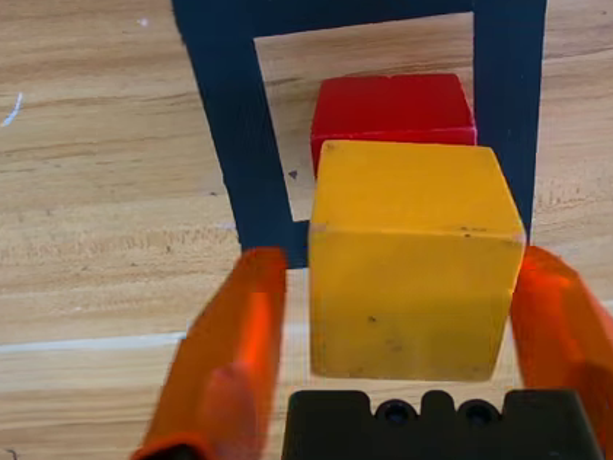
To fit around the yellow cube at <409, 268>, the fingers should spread four centimetres.
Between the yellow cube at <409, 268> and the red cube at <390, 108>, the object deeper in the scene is the red cube.
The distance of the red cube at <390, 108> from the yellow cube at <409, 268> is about six centimetres.
